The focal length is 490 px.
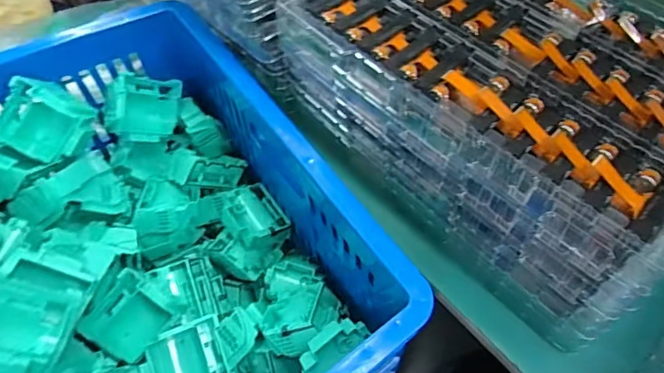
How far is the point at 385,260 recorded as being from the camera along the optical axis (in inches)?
15.80

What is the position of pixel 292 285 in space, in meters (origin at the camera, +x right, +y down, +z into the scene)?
(-0.042, 0.116, 0.598)

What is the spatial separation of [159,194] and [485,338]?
426 mm

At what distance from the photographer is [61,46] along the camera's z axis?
0.586 meters

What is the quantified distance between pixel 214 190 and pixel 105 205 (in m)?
0.130

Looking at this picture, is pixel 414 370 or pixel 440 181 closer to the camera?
pixel 440 181

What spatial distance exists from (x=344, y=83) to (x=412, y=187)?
0.372ft

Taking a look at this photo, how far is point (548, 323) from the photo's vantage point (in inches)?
15.59

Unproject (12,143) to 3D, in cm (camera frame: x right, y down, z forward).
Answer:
(-34.1, -4.9, 58.8)

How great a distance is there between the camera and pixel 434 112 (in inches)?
14.64

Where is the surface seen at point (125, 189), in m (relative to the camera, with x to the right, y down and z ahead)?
(-0.243, 0.002, 0.636)

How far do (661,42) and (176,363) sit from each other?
22.48 inches

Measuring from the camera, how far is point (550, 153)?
0.341 meters

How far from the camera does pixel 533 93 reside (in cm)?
37.4

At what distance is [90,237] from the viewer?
582mm

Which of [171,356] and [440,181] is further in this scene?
[171,356]

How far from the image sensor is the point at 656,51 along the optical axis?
396 mm

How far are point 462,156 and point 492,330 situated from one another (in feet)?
0.551

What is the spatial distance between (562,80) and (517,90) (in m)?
0.043

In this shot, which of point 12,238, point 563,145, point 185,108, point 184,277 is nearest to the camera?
point 563,145

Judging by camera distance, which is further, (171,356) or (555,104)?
(171,356)

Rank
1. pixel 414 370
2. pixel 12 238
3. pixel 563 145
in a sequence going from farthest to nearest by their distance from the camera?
pixel 414 370, pixel 12 238, pixel 563 145

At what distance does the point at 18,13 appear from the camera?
1235 millimetres
